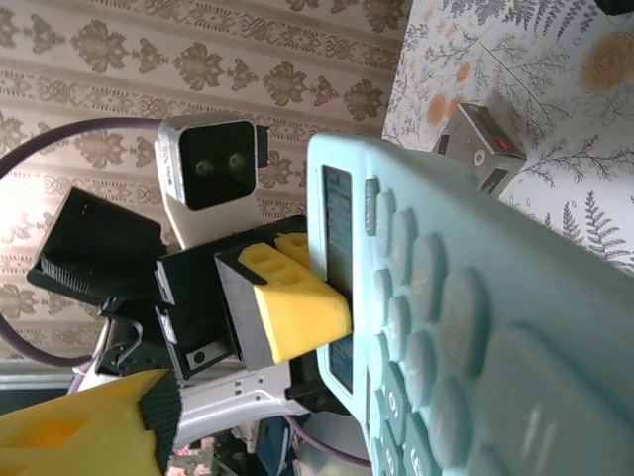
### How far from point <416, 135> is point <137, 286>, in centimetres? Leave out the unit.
40.5

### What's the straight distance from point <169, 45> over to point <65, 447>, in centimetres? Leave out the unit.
62.0

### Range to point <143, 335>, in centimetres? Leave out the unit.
27.8

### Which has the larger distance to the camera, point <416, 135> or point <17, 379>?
point <17, 379>

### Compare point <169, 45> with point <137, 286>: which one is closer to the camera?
point <137, 286>

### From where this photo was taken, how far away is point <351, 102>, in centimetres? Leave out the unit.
65.9

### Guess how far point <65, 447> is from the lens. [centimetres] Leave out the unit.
6.0

